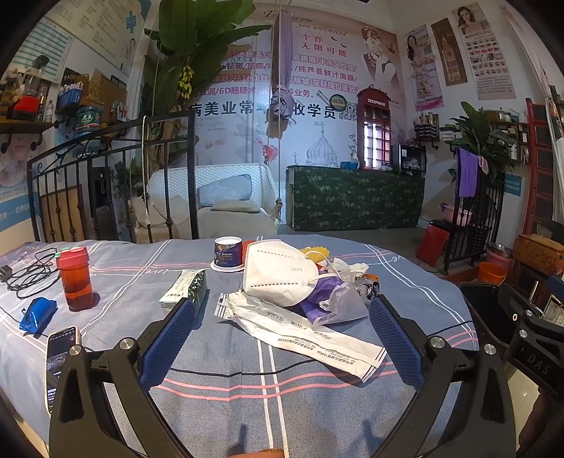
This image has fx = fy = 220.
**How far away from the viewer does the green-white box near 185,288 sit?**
The camera is 285 mm from the green-white box near 185,288.

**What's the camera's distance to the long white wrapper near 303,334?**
Roughly 248 mm from the viewpoint.

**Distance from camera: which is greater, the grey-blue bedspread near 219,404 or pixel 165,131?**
Farther: pixel 165,131

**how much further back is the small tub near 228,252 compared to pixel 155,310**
The small tub near 228,252 sits 175 mm further back.

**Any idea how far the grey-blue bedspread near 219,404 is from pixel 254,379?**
Best guess: 48 mm.

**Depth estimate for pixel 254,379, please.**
I'd estimate 191 mm.

